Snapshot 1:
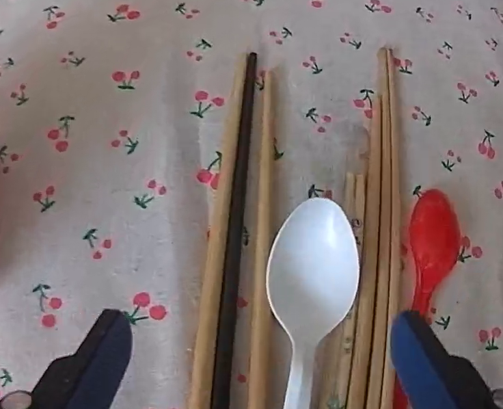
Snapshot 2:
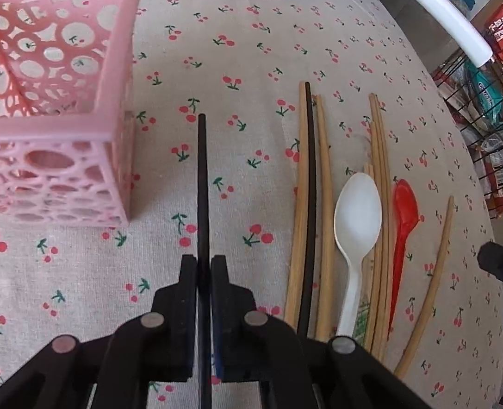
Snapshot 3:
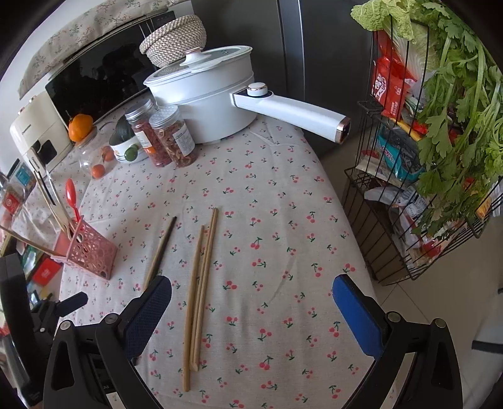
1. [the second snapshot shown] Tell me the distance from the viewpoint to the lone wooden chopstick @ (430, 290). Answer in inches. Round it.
~7 inches
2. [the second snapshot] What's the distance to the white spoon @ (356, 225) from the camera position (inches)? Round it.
~7 inches
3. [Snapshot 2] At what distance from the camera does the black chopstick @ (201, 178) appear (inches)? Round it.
~5 inches
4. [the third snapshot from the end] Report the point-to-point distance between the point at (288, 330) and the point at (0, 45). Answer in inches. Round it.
~8 inches
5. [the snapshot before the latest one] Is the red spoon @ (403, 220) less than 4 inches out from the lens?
nope
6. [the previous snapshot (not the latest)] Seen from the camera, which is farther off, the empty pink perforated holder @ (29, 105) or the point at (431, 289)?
the point at (431, 289)
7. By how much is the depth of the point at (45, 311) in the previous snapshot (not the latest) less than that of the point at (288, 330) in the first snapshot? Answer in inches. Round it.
2 inches
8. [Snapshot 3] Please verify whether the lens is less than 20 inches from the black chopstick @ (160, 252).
yep
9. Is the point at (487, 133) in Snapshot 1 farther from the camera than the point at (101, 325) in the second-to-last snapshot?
yep
